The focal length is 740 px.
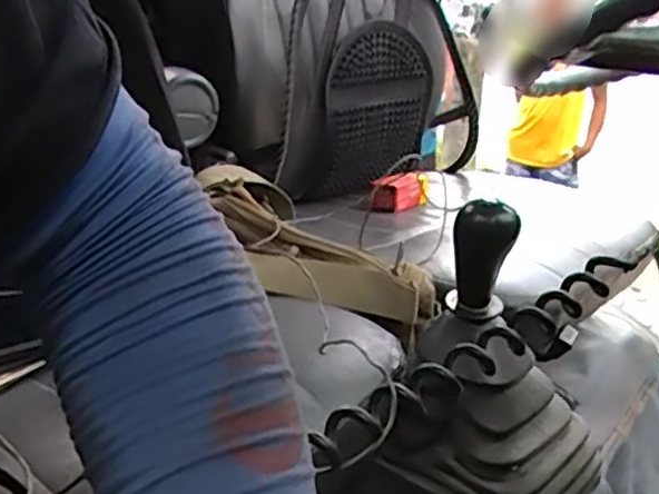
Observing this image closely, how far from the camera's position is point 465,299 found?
0.56m

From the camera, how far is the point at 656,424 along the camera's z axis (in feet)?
3.43

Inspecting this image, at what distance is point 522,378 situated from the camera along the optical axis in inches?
21.94

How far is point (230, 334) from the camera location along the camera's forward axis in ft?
0.86

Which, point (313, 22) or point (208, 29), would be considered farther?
point (313, 22)

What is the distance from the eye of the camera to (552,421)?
0.57 metres

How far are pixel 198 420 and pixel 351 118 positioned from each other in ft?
2.70

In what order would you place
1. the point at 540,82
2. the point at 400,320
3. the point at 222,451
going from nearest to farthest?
the point at 222,451
the point at 400,320
the point at 540,82

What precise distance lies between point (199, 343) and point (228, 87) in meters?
0.67

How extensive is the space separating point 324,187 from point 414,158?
142 mm

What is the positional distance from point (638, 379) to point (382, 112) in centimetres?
51.5

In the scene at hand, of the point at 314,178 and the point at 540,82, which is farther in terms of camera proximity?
the point at 314,178

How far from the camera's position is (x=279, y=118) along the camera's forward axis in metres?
0.91

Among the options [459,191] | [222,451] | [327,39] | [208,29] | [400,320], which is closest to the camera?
[222,451]

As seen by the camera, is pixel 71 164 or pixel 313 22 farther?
pixel 313 22

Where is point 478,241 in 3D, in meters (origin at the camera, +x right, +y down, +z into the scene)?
(0.107, -0.004, 0.529)

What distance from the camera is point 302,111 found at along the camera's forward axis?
106.2 cm

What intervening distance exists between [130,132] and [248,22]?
68.4 cm

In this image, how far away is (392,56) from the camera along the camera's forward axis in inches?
41.80

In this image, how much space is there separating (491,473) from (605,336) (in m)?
0.58

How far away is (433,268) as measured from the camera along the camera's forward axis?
78.3 cm

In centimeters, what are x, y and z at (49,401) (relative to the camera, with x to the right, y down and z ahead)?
(-20.7, 11.4, 56.3)

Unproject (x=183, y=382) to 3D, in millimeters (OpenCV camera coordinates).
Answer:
(-49, 45, 251)
